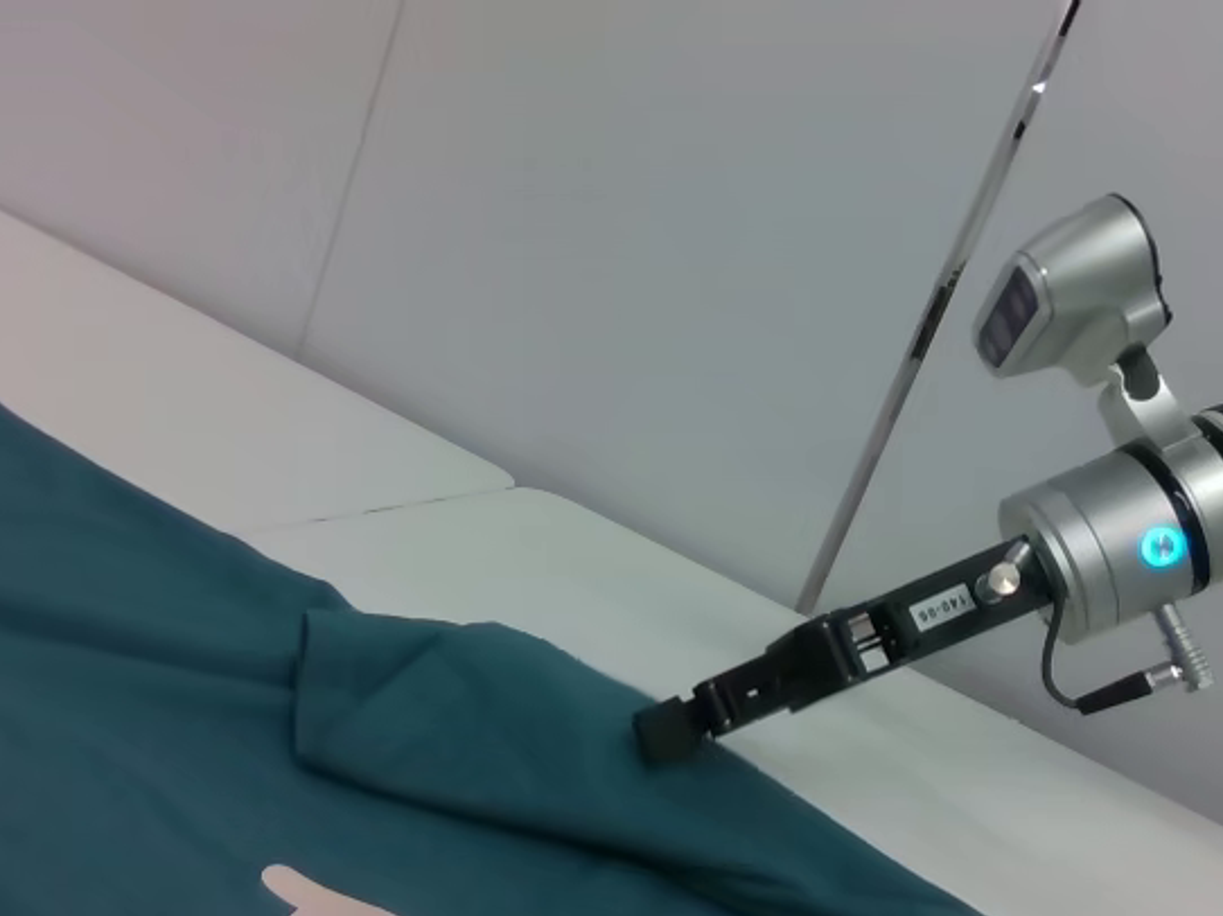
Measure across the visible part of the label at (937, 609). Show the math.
Physical size ~ 1.9 cm
Opposite edges: (915, 619), (969, 596)
Apparent size = sqrt((969 - 915)**2 + (619 - 596)**2) = 59 px
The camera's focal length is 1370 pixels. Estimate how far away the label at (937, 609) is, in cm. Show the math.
Depth = focal length * physical size / apparent size = 1370 * 1.9 / 59 = 44.1 cm
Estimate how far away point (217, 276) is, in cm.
94.6
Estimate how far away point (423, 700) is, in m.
0.476
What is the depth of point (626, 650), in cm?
64.2
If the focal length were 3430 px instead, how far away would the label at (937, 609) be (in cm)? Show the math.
Depth = focal length * physical size / apparent size = 3430 * 1.9 / 59 = 110.5 cm
